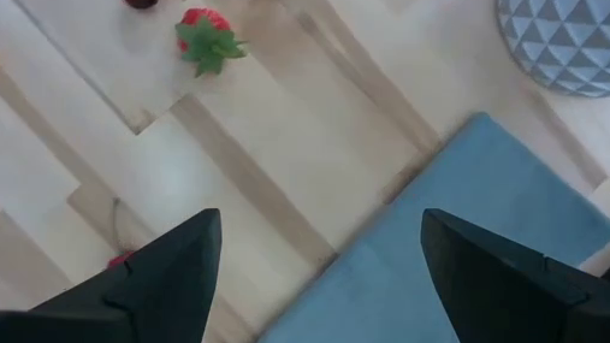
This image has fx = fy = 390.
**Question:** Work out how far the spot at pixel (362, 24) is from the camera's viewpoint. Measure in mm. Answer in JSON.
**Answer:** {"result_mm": 253}

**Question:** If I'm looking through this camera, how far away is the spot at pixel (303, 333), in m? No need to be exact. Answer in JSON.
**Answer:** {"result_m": 0.24}

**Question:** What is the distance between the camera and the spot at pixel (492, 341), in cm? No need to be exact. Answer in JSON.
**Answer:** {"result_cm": 8}

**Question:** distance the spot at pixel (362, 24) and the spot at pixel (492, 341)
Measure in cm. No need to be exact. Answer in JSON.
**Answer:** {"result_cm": 22}

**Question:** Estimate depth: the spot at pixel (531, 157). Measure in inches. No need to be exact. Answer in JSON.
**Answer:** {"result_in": 10}

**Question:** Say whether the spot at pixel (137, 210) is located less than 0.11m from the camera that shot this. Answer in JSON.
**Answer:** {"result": false}

